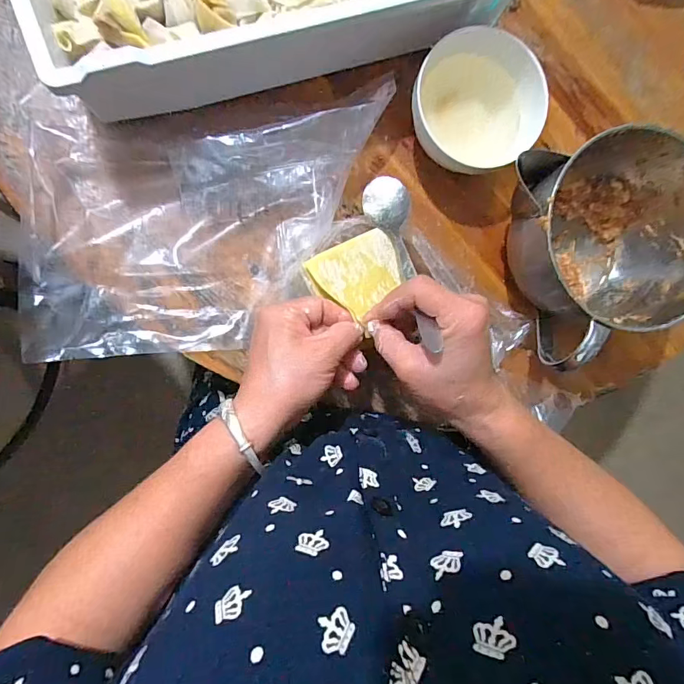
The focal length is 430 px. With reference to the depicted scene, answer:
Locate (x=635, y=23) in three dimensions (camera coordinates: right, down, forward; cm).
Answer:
(30.2, -32.8, 44.8)

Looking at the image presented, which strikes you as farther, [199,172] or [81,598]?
[199,172]

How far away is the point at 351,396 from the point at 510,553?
22.3 cm

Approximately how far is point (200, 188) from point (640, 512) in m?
0.42

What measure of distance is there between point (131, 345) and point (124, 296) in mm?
42

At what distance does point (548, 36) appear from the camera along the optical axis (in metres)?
0.44

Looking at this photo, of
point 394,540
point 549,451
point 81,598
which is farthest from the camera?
point 549,451

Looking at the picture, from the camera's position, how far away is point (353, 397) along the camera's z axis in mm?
406

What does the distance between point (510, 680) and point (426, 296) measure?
0.19m

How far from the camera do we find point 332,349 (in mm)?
293

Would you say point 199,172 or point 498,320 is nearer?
point 199,172

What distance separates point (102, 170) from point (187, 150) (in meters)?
0.08

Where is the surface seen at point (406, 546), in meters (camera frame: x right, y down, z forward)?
(0.031, 0.098, 0.207)

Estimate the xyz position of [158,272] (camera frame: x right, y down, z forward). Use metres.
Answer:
(-0.159, -0.061, 0.378)

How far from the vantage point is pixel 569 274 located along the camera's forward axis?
424mm

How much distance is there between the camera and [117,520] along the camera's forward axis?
273 mm

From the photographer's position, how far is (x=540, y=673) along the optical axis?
0.527ft

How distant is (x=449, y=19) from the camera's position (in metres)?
0.36

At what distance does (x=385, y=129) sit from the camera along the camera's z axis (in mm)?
412

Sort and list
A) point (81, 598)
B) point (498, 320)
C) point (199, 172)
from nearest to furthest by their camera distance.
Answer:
point (81, 598), point (199, 172), point (498, 320)

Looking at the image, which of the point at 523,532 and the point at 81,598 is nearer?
the point at 523,532

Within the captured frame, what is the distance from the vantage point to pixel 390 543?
208 millimetres

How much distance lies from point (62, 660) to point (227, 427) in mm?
142
